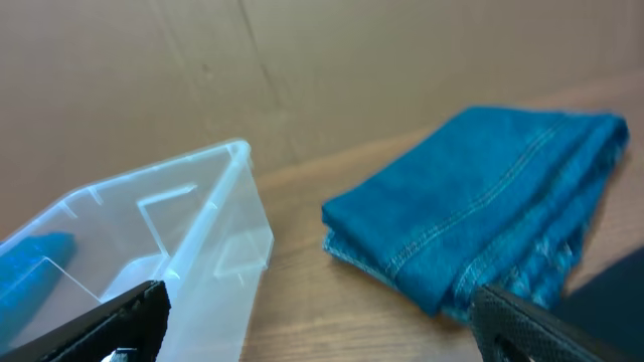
The jeans at (466, 219) measures 0.231 m across.
The jeans at (466, 219) appears at a camera distance of 0.281 m.
The range from the camera to the container at (166, 222) is 0.451 m.
